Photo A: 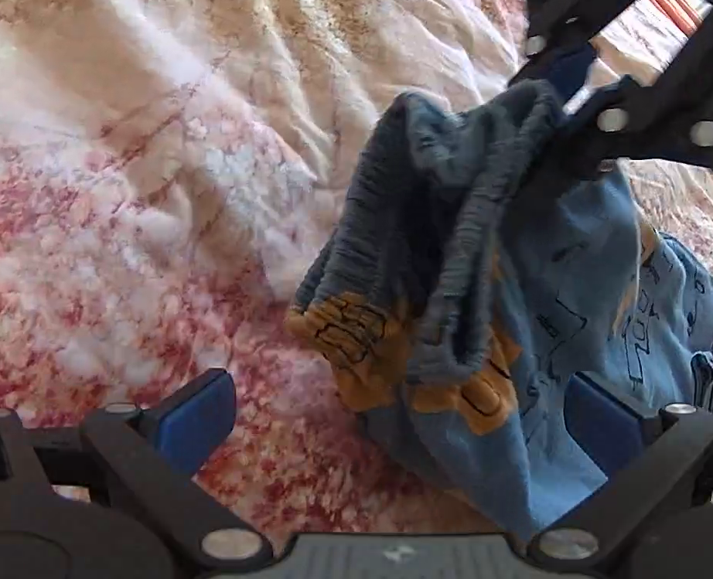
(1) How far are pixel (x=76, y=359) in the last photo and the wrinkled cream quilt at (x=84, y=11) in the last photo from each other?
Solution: Around 10.5 centimetres.
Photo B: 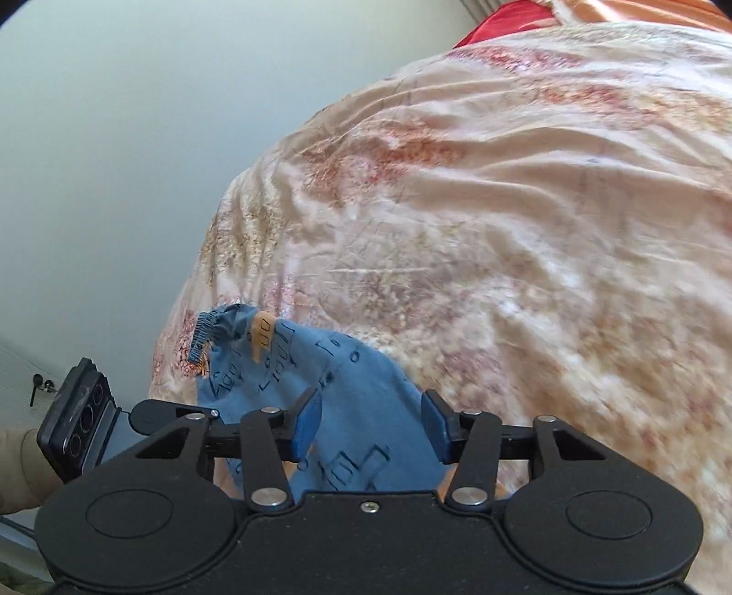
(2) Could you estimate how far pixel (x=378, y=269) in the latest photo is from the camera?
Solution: Around 32.4 centimetres.
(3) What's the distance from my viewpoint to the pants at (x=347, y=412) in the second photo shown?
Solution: Around 23.8 centimetres.
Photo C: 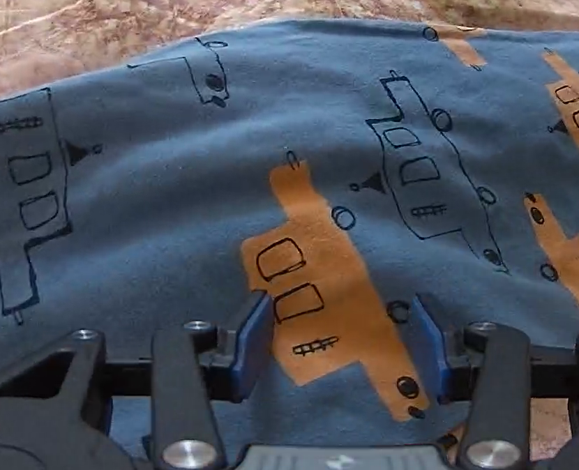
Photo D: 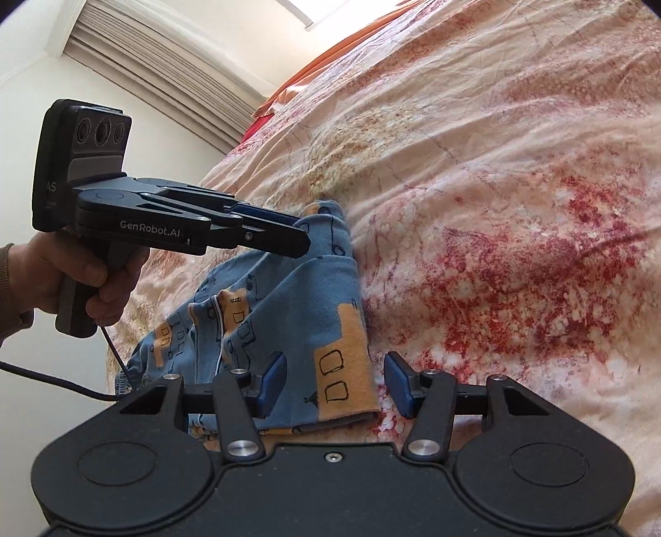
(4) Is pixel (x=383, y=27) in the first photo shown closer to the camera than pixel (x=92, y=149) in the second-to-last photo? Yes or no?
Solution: No.
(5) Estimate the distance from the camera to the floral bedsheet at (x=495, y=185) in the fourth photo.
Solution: Around 14.8 centimetres.
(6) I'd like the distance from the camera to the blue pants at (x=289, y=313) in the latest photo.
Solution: Around 15.5 centimetres.
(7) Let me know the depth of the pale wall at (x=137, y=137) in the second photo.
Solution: Around 99.1 centimetres.
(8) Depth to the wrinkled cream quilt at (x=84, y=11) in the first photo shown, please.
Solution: Around 14.7 centimetres.
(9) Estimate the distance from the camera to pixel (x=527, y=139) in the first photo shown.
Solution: Around 13.0 centimetres.
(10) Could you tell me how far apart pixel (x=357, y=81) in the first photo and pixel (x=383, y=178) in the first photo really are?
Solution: Around 10.6 centimetres.
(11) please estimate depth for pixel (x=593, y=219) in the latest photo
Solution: Around 10.2 centimetres.
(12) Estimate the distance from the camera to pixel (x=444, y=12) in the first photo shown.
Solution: Around 27.4 centimetres.
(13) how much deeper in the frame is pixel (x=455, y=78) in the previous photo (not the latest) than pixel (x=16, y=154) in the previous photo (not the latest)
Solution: Around 6.2 centimetres.
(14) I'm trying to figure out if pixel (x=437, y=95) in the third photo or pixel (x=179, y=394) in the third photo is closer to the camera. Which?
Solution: Pixel (x=179, y=394) in the third photo.
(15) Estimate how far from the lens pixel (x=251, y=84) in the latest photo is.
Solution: Around 185.4 centimetres.
